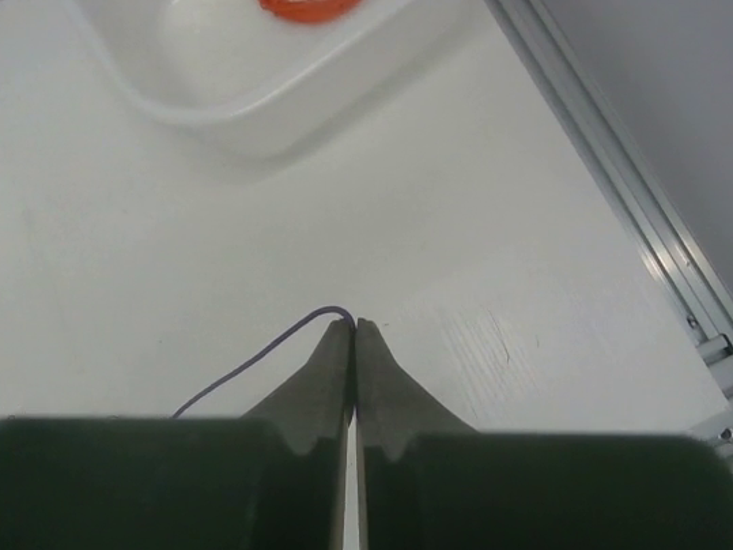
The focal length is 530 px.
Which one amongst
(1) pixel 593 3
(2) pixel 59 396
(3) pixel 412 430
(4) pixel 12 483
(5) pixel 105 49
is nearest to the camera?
(4) pixel 12 483

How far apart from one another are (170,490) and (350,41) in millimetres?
411

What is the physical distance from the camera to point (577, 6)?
49.5cm

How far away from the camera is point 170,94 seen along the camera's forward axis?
21.21 inches

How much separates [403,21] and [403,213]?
6.73 inches

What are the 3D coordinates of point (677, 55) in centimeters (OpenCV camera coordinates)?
(24.4, -17.3, 41.5)

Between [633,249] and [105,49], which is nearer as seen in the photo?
[105,49]

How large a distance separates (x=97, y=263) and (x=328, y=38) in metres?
0.333

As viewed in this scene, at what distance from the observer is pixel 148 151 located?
0.560 m

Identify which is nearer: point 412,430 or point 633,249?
point 412,430

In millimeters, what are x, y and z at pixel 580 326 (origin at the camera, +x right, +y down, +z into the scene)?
(193, 45, 481)

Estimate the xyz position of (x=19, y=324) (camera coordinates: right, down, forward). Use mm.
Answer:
(-357, 51, 532)

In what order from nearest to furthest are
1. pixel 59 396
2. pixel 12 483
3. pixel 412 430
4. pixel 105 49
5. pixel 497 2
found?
pixel 12 483 < pixel 412 430 < pixel 105 49 < pixel 59 396 < pixel 497 2

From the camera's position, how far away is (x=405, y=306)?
0.498 m

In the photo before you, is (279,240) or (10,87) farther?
(10,87)

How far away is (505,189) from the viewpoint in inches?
20.24

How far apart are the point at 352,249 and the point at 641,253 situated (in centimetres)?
26.8

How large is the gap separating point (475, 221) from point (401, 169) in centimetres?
8.9

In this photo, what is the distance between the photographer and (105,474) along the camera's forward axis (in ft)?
0.103

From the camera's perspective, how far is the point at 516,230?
1.655 ft

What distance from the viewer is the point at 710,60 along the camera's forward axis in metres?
0.390

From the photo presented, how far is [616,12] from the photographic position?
1.488 ft

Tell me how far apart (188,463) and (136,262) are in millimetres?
551
